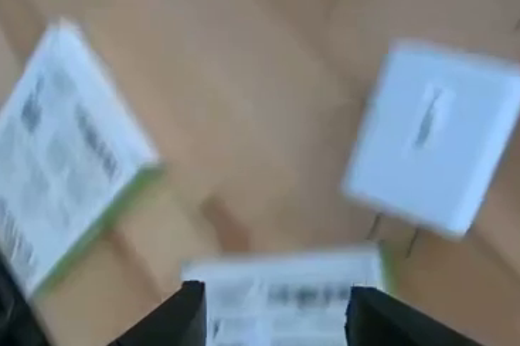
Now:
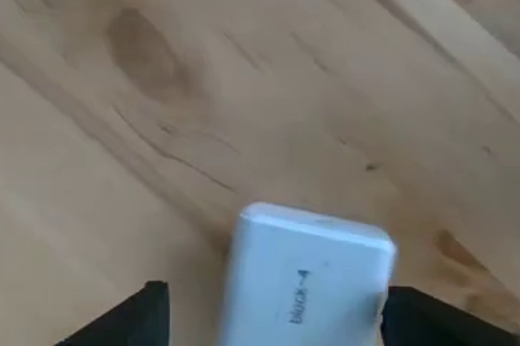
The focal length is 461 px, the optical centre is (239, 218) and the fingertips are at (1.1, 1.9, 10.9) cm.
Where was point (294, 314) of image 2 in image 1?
[420, 135]
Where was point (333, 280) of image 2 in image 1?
[460, 104]
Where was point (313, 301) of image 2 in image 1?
[438, 123]
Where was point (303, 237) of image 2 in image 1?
[438, 66]
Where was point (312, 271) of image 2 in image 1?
[441, 96]
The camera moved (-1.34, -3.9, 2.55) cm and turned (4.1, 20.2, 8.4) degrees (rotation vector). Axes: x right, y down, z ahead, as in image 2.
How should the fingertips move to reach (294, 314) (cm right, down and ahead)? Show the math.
In image 1: (420, 135)
Lens distortion: small
Corrected for the turn = (420, 135) rotated by (-4.1, -20.2, -8.4) degrees = (238, 161)
Shift in y = 161 - 314 = -153 px
Pixels from centre = 161 - 218 = -57 px
Depth = (focal length * move down - pixels from centre * move ahead) / shift = (461 * (-3.9) - (-57) * 2.55) / (-153) = (-1797.9 - (-145.35)) / (-153) = -1652.55 / (-153) = 10.8 cm
Right of the camera = (x - centre x) * depth / focal length = (294 - 239) * 10.8 / 461 = 1.3 cm
Down from the camera = (y - centre y) * depth / focal length = (314 - 218) * 10.8 / 461 = 2.2 cm
From the fingertips = (right, down, depth) - fingertips = (1.3, 2.2, 10.8) - (1.1, 1.9, 10.9) = (0.2, 0.3, -0.1) cm
Would the fingertips close on that exact spot? yes
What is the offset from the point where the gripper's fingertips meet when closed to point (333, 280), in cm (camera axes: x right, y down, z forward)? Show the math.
In image 1: (460, 104)
Lens distortion: small
Corrected for the turn = (460, 104) rotated by (-4.1, -20.2, -8.4) degrees = (267, 131)
Shift in y = 131 - 280 = -149 px
Pixels from centre = 131 - 218 = -87 px
Depth = (focal length * move down - pixels from centre * move ahead) / shift = (461 * (-3.9) - (-87) * 2.55) / (-149) = (-1797.9 - (-221.85)) / (-149) = -1576.05 / (-149) = 10.6 cm
Right of the camera = (x - centre x) * depth / focal length = (333 - 239) * 10.6 / 461 = 2.2 cm
Down from the camera = (y - centre y) * depth / focal length = (280 - 218) * 10.6 / 461 = 1.4 cm
From the fingertips = (right, down, depth) - fingertips = (2.2, 1.4, 10.6) - (1.1, 1.9, 10.9) = (1.1, -0.5, -0.3) cm
Would the fingertips close on that exact spot? yes
